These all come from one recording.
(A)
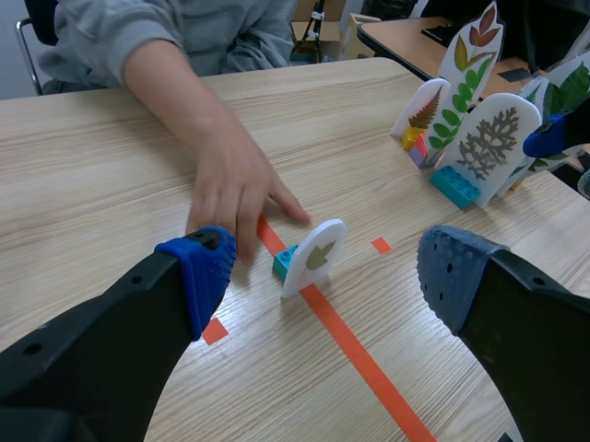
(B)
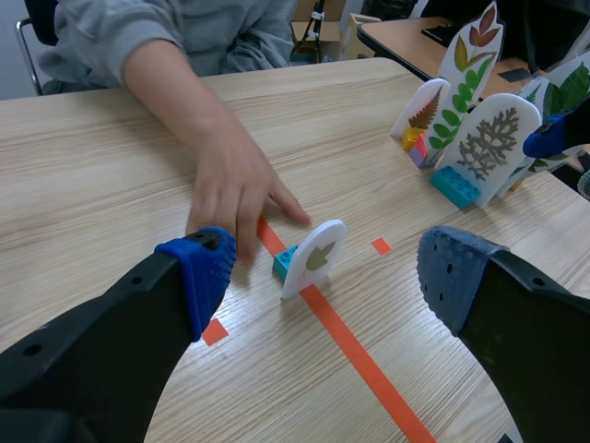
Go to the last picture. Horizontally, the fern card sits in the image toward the right.
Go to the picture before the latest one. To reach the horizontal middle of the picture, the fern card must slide left.
